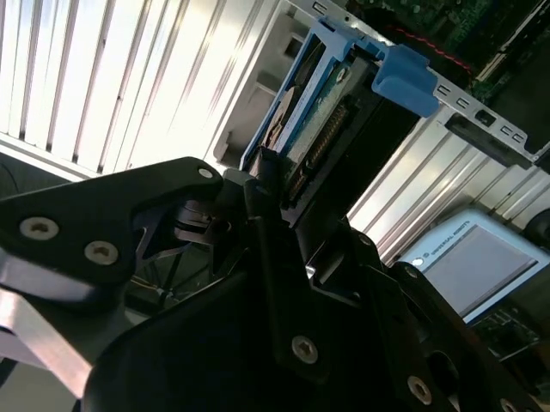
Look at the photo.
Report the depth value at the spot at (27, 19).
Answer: 0.427 m
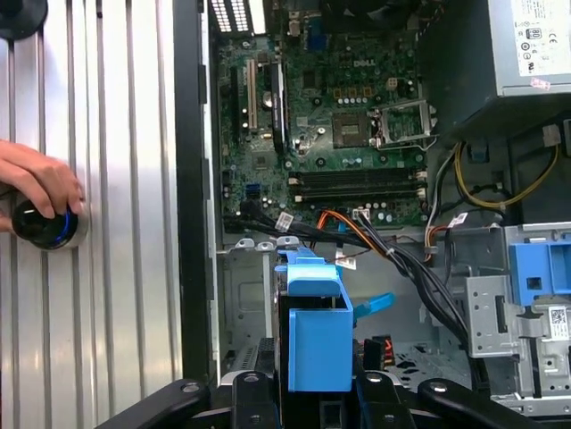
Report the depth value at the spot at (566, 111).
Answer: 0.326 m
